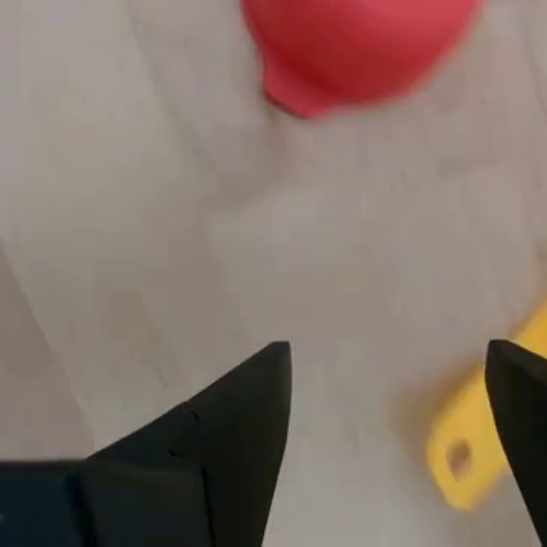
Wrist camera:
Tool tip moves 6 centimetres along its heading. Still short of the glossy red bowl at x=348, y=50 afterwards? (yes/no)
Answer: No
Report the horizontal and vertical correction that brings the gripper in line with the glossy red bowl at x=348, y=50. Answer in cm.
Answer: Left 1 centimetre and up 6 centimetres
